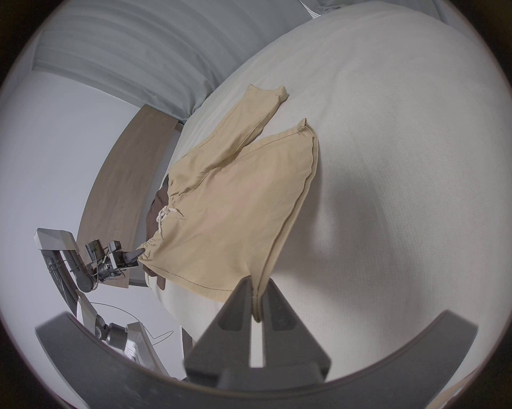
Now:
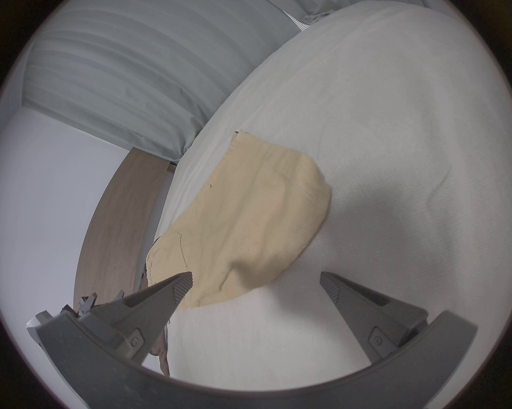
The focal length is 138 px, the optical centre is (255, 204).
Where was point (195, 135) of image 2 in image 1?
[206, 96]
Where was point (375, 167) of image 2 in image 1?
[310, 90]
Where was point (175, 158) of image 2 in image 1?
[183, 117]
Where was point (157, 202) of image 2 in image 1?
[164, 154]
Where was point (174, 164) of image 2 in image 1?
[182, 122]
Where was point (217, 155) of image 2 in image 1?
[233, 103]
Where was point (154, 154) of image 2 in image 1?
[164, 112]
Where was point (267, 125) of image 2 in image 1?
[269, 82]
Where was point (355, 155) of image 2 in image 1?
[304, 88]
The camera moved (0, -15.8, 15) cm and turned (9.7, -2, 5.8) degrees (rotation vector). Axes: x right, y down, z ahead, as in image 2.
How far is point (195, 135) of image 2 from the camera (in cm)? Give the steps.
Same point in image 1: (206, 96)
Lens distortion: too large to triangulate
Depth ≈ 97.8 cm
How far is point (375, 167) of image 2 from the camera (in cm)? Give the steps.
Same point in image 1: (310, 90)
Lens distortion: too large to triangulate
Depth ≈ 8.1 cm
